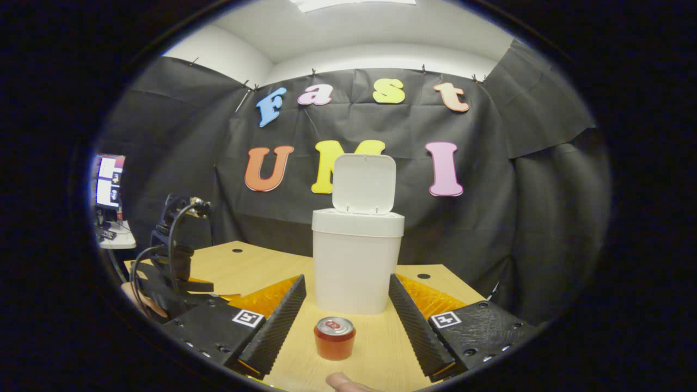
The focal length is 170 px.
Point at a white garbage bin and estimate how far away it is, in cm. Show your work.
Position in the image: (356, 261)
Edge pixels: (313, 234), (403, 234)
Size in the image = 403 - 313 = 90 px
Actual size: about 18.9 cm
Depth = focal length * actual size / size in the image = 170 * 18.9 / 90 = 35.7 cm
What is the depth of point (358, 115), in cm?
84.7
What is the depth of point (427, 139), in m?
0.757
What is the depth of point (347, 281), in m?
0.354
